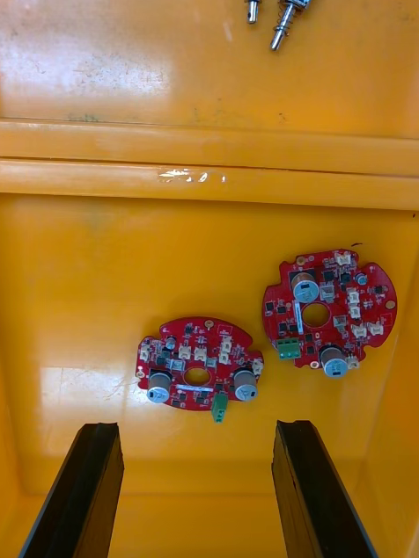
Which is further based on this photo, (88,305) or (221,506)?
(221,506)

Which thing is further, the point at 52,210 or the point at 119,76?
the point at 52,210

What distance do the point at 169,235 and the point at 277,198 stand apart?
9.1cm

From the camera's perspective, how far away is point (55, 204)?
0.219 metres

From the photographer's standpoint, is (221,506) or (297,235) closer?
(297,235)

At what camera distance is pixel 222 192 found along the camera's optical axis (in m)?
0.158

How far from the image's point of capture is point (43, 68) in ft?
0.629

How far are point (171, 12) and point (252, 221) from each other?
12.8 cm

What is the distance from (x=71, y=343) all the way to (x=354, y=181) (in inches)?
8.51

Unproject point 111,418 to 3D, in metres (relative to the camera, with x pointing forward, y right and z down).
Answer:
(0.283, -0.081, 0.115)

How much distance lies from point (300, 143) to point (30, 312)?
0.692ft

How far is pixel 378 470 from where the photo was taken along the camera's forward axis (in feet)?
0.965

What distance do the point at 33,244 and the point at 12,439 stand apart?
172 mm

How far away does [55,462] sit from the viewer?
0.977ft

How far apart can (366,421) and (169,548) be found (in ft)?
0.646

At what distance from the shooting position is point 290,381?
27.6cm

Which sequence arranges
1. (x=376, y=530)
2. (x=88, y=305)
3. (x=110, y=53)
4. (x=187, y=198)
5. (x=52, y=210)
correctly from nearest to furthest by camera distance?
(x=187, y=198) < (x=110, y=53) < (x=52, y=210) < (x=88, y=305) < (x=376, y=530)

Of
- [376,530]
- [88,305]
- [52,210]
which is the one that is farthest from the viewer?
[376,530]

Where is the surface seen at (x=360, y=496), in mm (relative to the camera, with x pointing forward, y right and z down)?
(318, 137, 198)

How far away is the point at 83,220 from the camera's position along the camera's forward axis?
8.79 inches

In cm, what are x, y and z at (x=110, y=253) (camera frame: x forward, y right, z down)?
(23.2, -6.7, -1.7)

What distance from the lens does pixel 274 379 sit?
0.274 metres

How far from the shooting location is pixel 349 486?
322 millimetres
